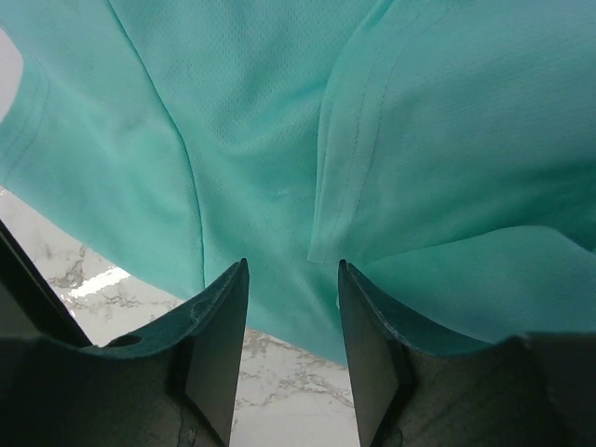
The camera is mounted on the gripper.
Still short of the teal-green cotton t-shirt seen at (406, 139) after the jaws advance 5.5 centimeters straight ahead?
A. No B. Yes
Answer:
A
Check whether the end effector's approach axis comes within 4 centimeters of the teal-green cotton t-shirt seen at (406, 139).
A. No B. Yes
Answer:
A
